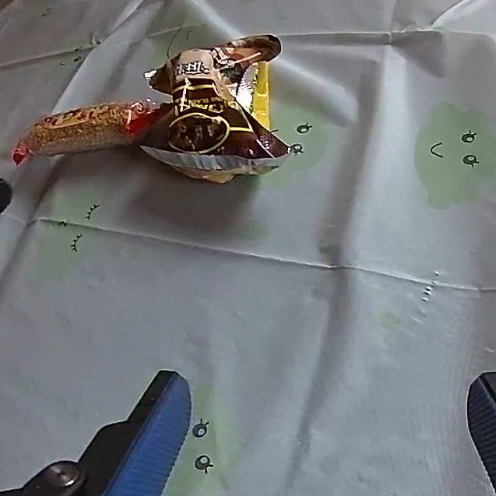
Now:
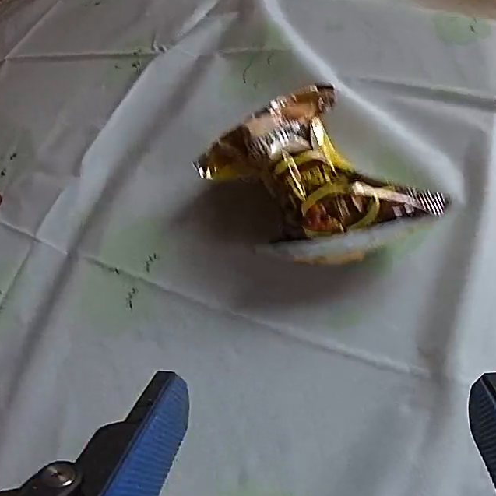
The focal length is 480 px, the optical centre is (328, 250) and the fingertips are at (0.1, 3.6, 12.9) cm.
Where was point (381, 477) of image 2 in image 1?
[293, 364]
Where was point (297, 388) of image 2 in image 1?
[213, 293]
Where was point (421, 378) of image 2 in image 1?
[322, 270]
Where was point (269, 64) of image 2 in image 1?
[187, 38]
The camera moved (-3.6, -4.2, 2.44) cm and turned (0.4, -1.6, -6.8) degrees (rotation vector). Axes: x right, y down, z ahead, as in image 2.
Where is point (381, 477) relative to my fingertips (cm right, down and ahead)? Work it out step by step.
In image 1: (293, 364)
Lens distortion: too large to triangulate
Depth by eye ≈ 17.1 cm
Right of the camera ≈ 2.1 cm
Down from the camera ≈ 8.8 cm
From the fingertips = (right, down, depth) - fingertips = (2.1, 8.8, 17.1) - (0.1, 3.6, 12.9) = (2.0, 5.2, 4.2) cm
Between the fingers? no
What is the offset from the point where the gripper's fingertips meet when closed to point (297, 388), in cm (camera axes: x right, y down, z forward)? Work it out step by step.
In image 1: (213, 293)
Lens distortion: small
Without the rotation = (213, 293) rotated by (-0.4, 1.6, 6.8) degrees = (223, 283)
Disparity in y = 283 - 388 = -105 px
Pixels from centre = 283 - 250 = 33 px
Depth = (focal length · move down - pixels from centre · move ahead) / disparity = (480 · (-4.2) - 33 · 2.44) / (-105) = (-2016 - 80.52) / (-105) = -2096.52 / (-105) = 20.0 cm
Right of the camera ≈ -1.3 cm
Down from the camera ≈ 6.0 cm
From the fingertips = (right, down, depth) - fingertips = (-1.3, 6.0, 20.0) - (0.1, 3.6, 12.9) = (-1.4, 2.4, 7.1) cm
Between the fingers? no
